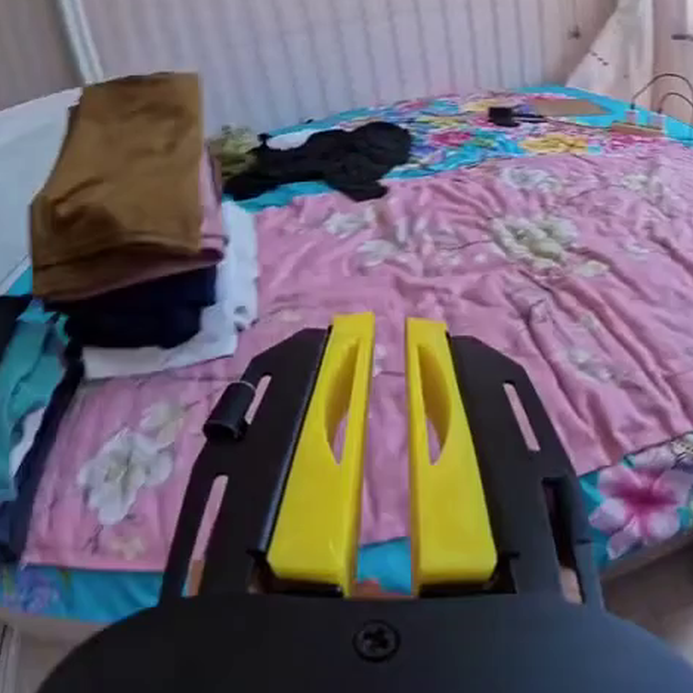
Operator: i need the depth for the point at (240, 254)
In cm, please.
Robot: roughly 75.6 cm
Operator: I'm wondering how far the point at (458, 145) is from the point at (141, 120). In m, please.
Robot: roughly 1.067 m
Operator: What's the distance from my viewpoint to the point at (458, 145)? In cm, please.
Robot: roughly 128.3 cm
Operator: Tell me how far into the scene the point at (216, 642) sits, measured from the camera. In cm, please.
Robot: roughly 5.0 cm
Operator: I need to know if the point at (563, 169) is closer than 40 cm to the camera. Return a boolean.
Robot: false
